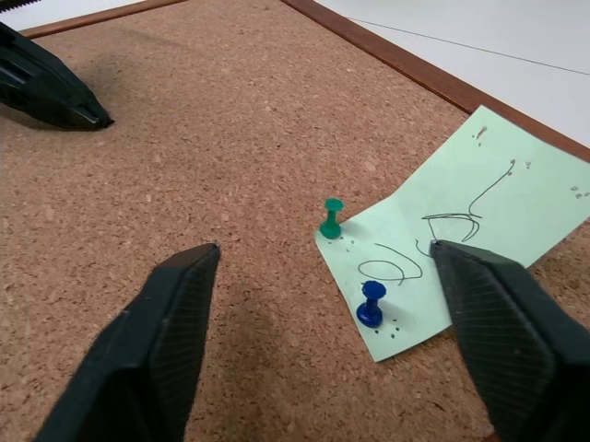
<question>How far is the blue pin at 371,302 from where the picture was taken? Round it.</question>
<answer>About 10 cm.</answer>
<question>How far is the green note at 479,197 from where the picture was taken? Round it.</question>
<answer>About 12 cm.</answer>
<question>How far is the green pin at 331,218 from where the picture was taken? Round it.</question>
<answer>About 13 cm.</answer>
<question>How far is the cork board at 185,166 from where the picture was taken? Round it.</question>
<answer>About 16 cm.</answer>
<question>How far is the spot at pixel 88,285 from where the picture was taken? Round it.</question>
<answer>About 12 cm.</answer>
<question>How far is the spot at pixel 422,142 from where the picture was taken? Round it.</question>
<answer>About 16 cm.</answer>
